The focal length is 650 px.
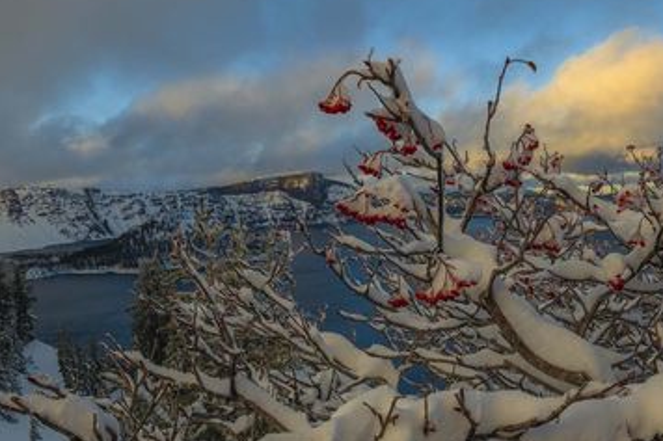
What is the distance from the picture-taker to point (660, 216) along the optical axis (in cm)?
346

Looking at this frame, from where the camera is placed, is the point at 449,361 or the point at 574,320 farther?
the point at 574,320

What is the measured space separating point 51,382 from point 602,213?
3.38 metres

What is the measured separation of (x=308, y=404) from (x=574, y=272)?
88.2 inches

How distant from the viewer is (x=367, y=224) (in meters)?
3.01

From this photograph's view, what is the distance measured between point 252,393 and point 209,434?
20.7 metres

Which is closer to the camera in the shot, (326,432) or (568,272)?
(326,432)

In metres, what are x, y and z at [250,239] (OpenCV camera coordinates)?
(-2.19, 0.54, 17.97)

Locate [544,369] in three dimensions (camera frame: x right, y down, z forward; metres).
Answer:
(1.21, 0.84, 3.56)

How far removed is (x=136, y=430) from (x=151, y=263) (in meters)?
25.0

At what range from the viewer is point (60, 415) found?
9.74 ft

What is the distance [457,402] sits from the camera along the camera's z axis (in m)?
2.64

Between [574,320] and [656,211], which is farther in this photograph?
[574,320]

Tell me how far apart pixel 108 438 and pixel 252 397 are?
0.71 metres

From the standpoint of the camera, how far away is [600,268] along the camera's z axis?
3.96 m

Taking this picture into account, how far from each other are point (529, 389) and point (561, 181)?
1969mm

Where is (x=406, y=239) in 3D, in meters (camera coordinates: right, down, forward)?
(0.70, 0.18, 5.98)

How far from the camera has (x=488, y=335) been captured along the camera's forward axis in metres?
4.81

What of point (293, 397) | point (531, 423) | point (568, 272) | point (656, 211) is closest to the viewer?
point (531, 423)

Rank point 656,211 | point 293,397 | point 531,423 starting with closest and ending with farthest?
point 531,423 < point 656,211 < point 293,397

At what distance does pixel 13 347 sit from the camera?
79193mm

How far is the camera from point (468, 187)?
5.80 m

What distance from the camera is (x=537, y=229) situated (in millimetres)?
3407
